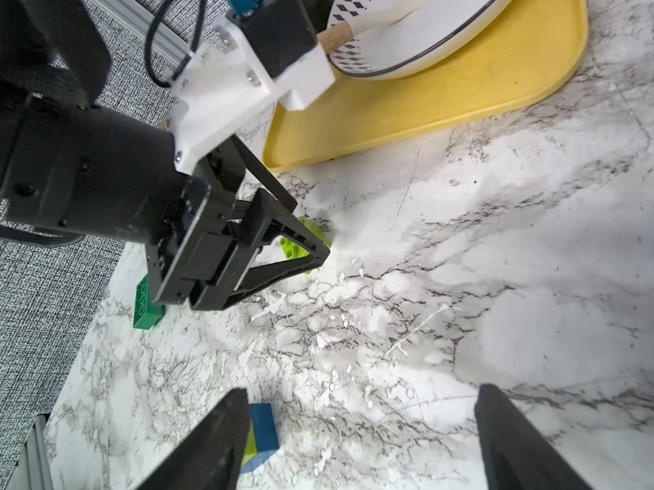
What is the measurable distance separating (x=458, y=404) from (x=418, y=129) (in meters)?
0.18

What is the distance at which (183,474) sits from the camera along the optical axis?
69mm

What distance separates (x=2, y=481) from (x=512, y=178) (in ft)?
3.09

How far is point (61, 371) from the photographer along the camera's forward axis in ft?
2.24

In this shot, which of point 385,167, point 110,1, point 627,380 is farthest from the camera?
point 110,1

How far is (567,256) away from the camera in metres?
0.15

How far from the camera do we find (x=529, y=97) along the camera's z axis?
0.565 ft

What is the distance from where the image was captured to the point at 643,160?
0.442 ft

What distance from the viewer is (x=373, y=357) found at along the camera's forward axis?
0.680 ft

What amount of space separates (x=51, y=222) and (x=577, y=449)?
0.23m

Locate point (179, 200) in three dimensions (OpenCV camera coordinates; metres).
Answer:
(-0.071, -0.021, 0.159)

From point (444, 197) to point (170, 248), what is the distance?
0.17m

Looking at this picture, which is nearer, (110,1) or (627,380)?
(627,380)

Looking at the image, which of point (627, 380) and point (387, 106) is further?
point (387, 106)

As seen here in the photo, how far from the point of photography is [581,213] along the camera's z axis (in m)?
0.15

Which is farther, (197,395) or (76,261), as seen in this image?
(76,261)

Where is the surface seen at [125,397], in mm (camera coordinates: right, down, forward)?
(-257, 183, 440)

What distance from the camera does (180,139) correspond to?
0.15 metres

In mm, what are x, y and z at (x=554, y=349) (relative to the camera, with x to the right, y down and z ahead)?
(110, 47, 139)

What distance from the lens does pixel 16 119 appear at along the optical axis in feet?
0.39

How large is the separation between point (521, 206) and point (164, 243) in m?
0.19

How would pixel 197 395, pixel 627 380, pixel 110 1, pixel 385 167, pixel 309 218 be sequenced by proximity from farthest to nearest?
1. pixel 110 1
2. pixel 197 395
3. pixel 309 218
4. pixel 385 167
5. pixel 627 380

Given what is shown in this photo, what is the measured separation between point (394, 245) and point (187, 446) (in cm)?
17.2
